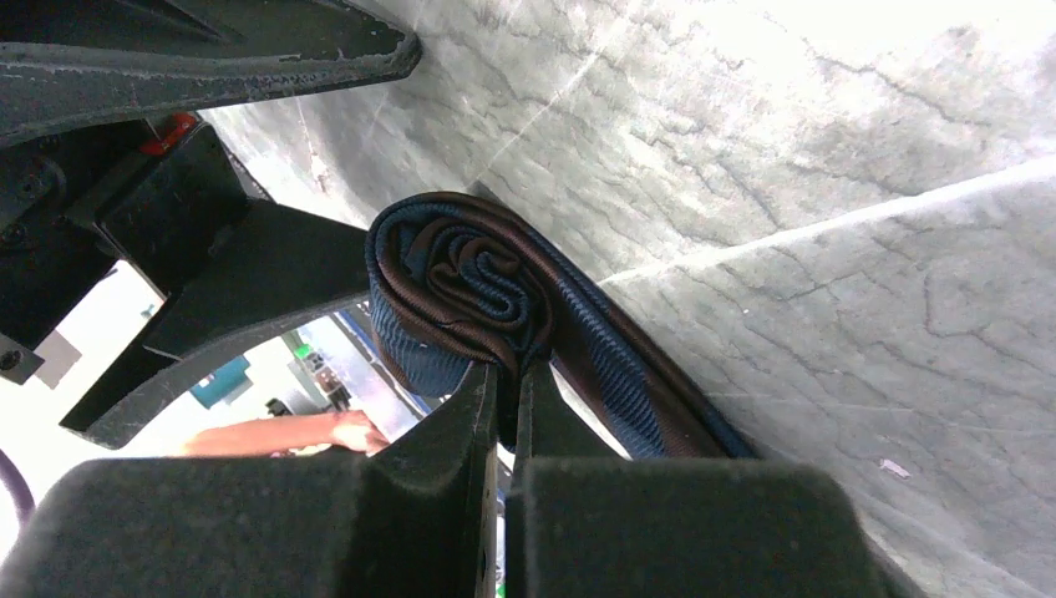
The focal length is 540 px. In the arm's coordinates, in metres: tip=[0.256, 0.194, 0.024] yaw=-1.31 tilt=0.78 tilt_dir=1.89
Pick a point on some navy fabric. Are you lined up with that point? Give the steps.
Navy fabric: at (482, 295)
Spot straight below the gripper: (565, 322)
Gap right in the picture ≈ -0.011 m
Gap up in the picture ≈ 0.020 m
Picture right, in the arm's axes = (cos(yaw), sin(yaw)) = (cos(-1.31), sin(-1.31)) = (0.258, -0.966)
Picture up, in the arm's axes = (-sin(yaw), cos(yaw)) = (0.966, 0.258)
Move = gap right · picture right + gap up · picture up = -0.011 · (0.258, -0.966) + 0.020 · (0.966, 0.258) = (0.016, 0.016) m
New position = tip + move = (0.256, 0.194) + (0.016, 0.016) = (0.272, 0.210) m
Distance to move = √(0.016² + 0.016²) = 0.023 m
Lined up (within 0.02 m)? 0.023 ≥ 0.02, so no
